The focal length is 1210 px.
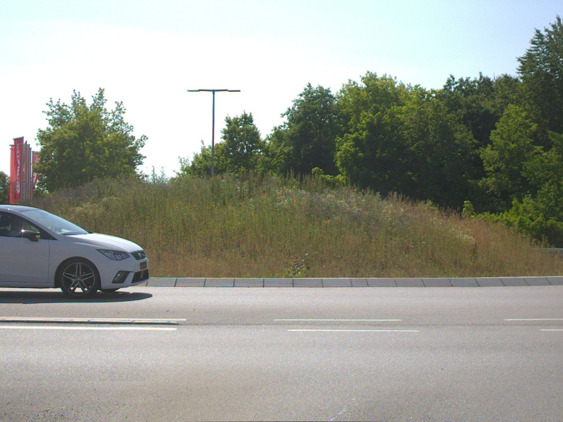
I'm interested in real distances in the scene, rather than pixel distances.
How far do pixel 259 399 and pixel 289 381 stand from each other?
0.95 metres

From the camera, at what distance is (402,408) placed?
854 cm

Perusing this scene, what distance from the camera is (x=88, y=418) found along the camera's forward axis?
797cm

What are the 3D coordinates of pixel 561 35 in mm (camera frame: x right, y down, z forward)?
(17881, -11144, 76904)

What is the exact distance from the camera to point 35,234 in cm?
1837

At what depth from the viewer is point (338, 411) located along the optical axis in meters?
8.34

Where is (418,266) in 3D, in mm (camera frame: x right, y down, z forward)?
(2981, 1203, 26254)

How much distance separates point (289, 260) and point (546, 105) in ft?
180

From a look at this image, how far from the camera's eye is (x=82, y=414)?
8145mm

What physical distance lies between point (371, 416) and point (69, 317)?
7733mm

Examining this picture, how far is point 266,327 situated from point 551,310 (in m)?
4.92

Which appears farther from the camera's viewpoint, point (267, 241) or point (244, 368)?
point (267, 241)

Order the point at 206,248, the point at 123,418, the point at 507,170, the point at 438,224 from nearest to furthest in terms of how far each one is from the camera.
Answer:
the point at 123,418
the point at 206,248
the point at 438,224
the point at 507,170

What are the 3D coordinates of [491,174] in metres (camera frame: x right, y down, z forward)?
(12.75, -2.19, 73.20)

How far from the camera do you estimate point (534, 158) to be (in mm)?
69831

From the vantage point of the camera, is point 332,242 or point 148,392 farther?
point 332,242

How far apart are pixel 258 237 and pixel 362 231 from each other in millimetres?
2414

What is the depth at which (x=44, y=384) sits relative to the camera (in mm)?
9388

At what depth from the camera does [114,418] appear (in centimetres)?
795

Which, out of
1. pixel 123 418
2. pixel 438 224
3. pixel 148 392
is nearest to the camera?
pixel 123 418

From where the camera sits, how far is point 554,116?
75.0 meters

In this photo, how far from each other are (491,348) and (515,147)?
5855 centimetres

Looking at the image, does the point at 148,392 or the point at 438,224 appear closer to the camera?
the point at 148,392
